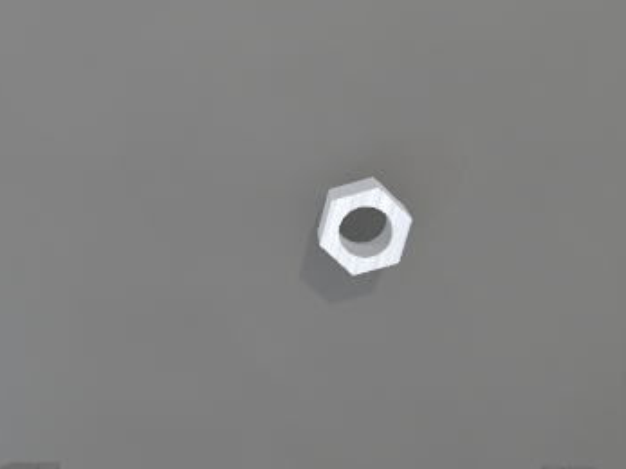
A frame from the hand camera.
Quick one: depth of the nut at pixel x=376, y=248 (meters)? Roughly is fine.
0.15
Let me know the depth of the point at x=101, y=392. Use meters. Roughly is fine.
0.16
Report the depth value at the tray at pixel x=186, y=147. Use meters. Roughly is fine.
0.14
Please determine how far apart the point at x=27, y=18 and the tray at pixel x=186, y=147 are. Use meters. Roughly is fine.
0.04
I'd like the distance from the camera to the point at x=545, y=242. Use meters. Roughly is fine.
0.15
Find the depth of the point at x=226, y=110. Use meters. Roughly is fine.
0.14
